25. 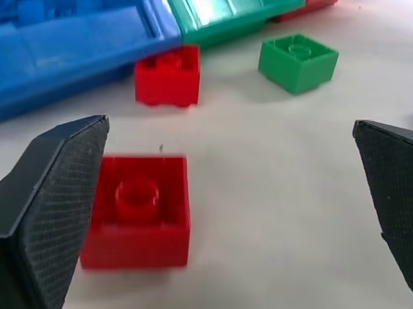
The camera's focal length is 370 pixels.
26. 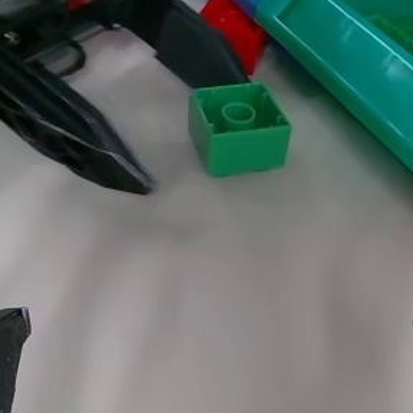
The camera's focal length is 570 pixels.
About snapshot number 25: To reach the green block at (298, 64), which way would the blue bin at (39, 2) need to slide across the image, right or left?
Right.
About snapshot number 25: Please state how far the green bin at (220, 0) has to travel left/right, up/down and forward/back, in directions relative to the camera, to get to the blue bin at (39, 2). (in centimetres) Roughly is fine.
Left by 11 cm, down by 0 cm and forward by 0 cm.
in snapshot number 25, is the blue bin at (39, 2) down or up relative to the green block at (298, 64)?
Up.
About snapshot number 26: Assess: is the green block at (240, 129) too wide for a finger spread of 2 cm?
Yes.
